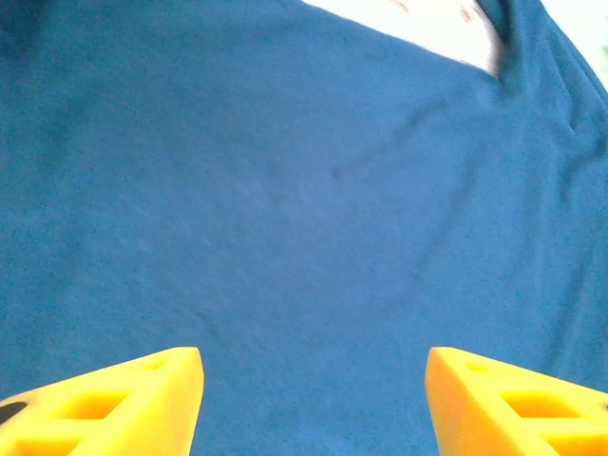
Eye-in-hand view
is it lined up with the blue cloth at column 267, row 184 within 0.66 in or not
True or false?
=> False
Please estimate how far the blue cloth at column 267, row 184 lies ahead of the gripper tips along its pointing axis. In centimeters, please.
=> The blue cloth at column 267, row 184: 15.3 cm.
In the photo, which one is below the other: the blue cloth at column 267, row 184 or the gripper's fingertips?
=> The gripper's fingertips appear below the blue cloth at column 267, row 184 in the photo.
